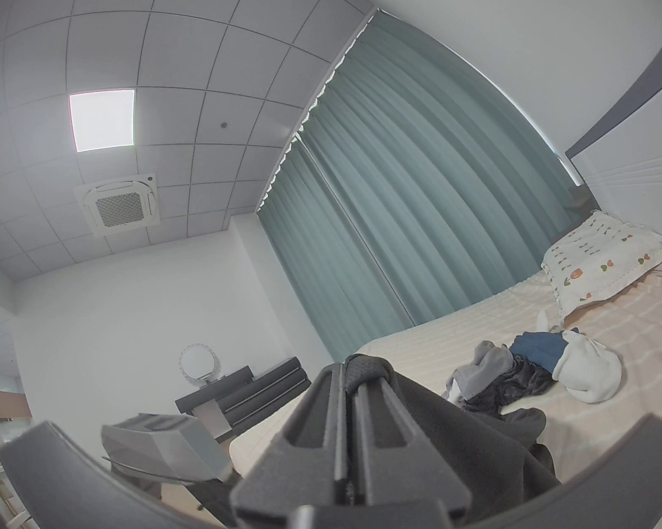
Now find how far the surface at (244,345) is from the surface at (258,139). 2742 mm
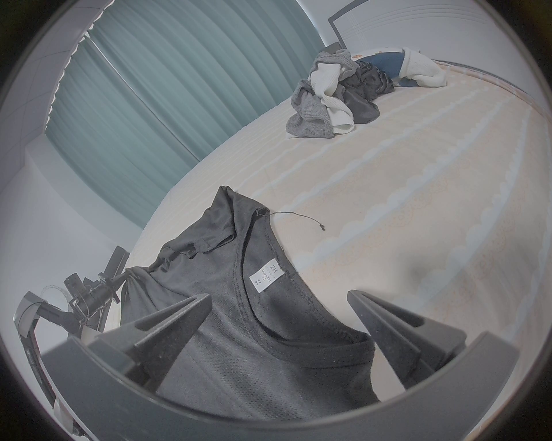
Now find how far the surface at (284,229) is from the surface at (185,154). 1717 mm
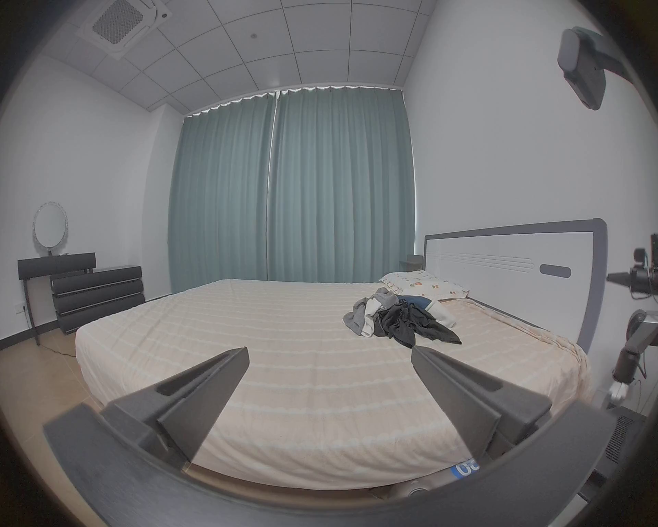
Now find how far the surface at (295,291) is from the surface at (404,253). 1338 mm
